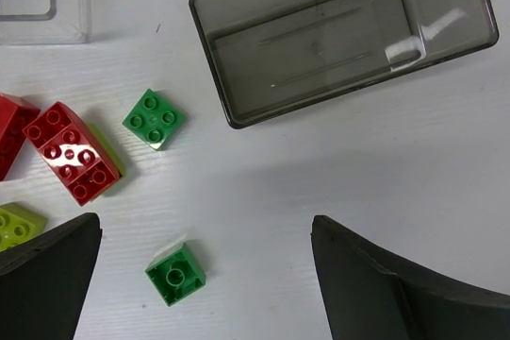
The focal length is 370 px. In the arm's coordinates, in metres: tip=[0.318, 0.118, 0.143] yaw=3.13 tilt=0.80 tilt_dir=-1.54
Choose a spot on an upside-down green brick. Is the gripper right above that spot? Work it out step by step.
Upside-down green brick: pixel (175, 274)
Where the gripper would land: (219, 189)
Error right in the image ≈ -0.032 m
Error up in the image ≈ -0.062 m
Image right, in the arm's axes = (cos(yaw), sin(yaw)) = (cos(3.13), sin(3.13)) = (-1.000, 0.012)
Image up, in the arm's axes = (-sin(yaw), cos(yaw)) = (-0.012, -1.000)
Move = error right × image right + error up × image up = -0.032 × (-1.000, 0.012) + (-0.062) × (-0.012, -1.000) = (0.033, 0.062) m
Target = tip + move = (0.318, 0.118) + (0.033, 0.062) = (0.351, 0.180) m
Distance to move = √(0.033² + 0.062²) = 0.070 m
Lined up (within 0.02 m)? 0.070 ≥ 0.02, so no
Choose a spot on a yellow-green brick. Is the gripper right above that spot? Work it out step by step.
Yellow-green brick: pixel (14, 226)
Where the gripper would land: (219, 189)
Error right in the image ≈ -0.145 m
Error up in the image ≈ -0.025 m
Image right, in the arm's axes = (cos(yaw), sin(yaw)) = (cos(3.13), sin(3.13)) = (-1.000, 0.012)
Image up, in the arm's axes = (-sin(yaw), cos(yaw)) = (-0.012, -1.000)
Move = error right × image right + error up × image up = -0.145 × (-1.000, 0.012) + (-0.025) × (-0.012, -1.000) = (0.145, 0.023) m
Target = tip + move = (0.318, 0.118) + (0.145, 0.023) = (0.463, 0.141) m
Distance to move = √(0.145² + 0.023²) = 0.147 m
Lined up (within 0.02 m)? 0.147 ≥ 0.02, so no
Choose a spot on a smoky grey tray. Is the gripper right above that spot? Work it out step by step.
Smoky grey tray: pixel (342, 32)
Where the gripper would land: (219, 189)
Error right in the image ≈ 0.090 m
Error up in the image ≈ 0.115 m
Image right, in the arm's axes = (cos(yaw), sin(yaw)) = (cos(3.13), sin(3.13)) = (-1.000, 0.012)
Image up, in the arm's axes = (-sin(yaw), cos(yaw)) = (-0.012, -1.000)
Move = error right × image right + error up × image up = 0.090 × (-1.000, 0.012) + 0.115 × (-0.012, -1.000) = (-0.091, -0.114) m
Target = tip + move = (0.318, 0.118) + (-0.091, -0.114) = (0.227, 0.004) m
Distance to move = √((-0.091)² + (-0.114)²) = 0.146 m
Lined up (within 0.02 m)? 0.146 ≥ 0.02, so no
